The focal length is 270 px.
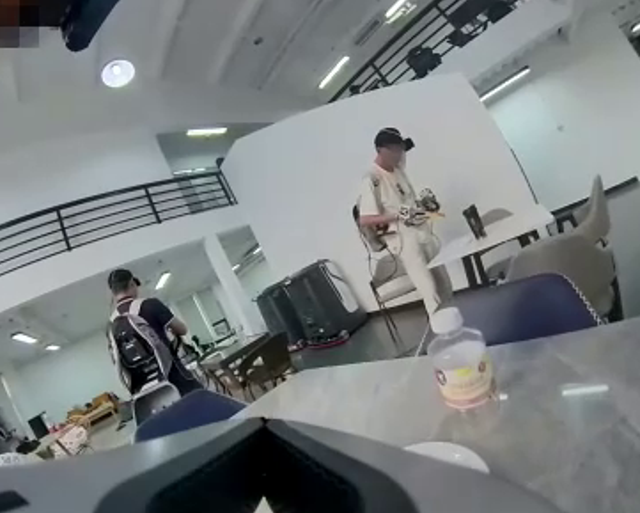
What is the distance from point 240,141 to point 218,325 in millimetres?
4995

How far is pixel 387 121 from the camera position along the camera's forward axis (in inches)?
112.80

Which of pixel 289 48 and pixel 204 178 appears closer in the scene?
pixel 204 178

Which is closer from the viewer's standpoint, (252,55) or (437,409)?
(437,409)

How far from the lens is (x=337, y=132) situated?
128.64 inches

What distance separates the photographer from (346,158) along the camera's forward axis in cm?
330.0

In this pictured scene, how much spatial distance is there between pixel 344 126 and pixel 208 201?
2.900m

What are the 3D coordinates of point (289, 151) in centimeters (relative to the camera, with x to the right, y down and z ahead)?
(-40.4, -152.2, 379.8)

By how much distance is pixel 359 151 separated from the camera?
3.175 metres

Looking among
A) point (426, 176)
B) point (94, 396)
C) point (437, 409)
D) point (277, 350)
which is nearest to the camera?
point (437, 409)

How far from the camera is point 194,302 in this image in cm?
714.3

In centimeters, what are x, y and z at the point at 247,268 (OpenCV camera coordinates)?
(-222.6, 35.9, 801.0)

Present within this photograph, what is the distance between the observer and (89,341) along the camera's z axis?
5.545 meters

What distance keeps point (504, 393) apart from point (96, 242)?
4.458 m

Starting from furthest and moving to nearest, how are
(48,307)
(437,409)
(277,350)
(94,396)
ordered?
1. (94,396)
2. (48,307)
3. (277,350)
4. (437,409)

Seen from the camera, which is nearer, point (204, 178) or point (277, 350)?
point (277, 350)

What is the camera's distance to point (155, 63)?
430.6 centimetres

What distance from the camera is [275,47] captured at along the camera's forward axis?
560.1 cm

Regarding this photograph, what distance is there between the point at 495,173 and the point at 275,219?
309.9 centimetres

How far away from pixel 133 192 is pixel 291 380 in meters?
4.583

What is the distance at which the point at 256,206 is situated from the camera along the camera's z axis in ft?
14.963

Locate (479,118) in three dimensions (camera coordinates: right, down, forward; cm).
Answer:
(151.8, -130.9, 231.4)

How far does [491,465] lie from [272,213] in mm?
4359
